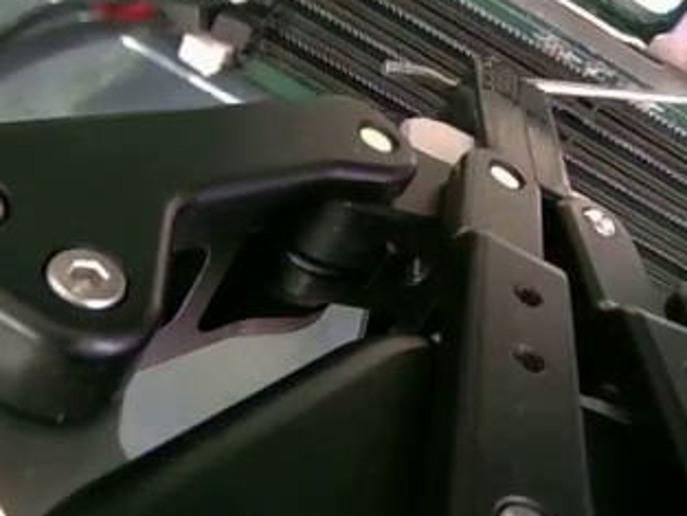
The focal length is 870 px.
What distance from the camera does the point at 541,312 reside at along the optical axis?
0.306 ft

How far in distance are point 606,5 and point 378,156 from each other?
0.080 metres

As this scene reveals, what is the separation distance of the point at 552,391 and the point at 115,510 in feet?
0.132

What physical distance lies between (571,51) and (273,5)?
0.210ft

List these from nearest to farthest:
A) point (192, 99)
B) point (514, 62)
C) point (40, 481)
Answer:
point (40, 481)
point (514, 62)
point (192, 99)

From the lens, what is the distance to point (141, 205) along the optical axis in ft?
0.284

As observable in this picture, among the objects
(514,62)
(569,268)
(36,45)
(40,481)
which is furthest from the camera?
(514,62)

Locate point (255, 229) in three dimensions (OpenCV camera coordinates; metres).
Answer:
(-0.011, -0.004, 0.110)

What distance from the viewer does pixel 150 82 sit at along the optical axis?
0.200m

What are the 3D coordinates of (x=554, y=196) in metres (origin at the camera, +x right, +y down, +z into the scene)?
(0.032, -0.009, 0.130)

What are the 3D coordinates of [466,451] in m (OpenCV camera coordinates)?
(0.010, 0.016, 0.072)

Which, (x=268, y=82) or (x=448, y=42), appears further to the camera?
(x=268, y=82)

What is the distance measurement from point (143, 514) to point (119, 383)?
0.051 feet

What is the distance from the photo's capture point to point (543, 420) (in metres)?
0.078

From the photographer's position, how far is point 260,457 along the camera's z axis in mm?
72

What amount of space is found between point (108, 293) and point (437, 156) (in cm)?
6.5

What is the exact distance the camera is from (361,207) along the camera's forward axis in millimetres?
112

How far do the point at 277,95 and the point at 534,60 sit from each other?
0.063 metres

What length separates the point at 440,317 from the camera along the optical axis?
0.097 meters

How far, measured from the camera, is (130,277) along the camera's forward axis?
79mm

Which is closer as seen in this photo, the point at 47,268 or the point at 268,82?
the point at 47,268

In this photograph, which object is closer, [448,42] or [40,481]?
[40,481]

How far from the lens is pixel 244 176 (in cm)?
9.8
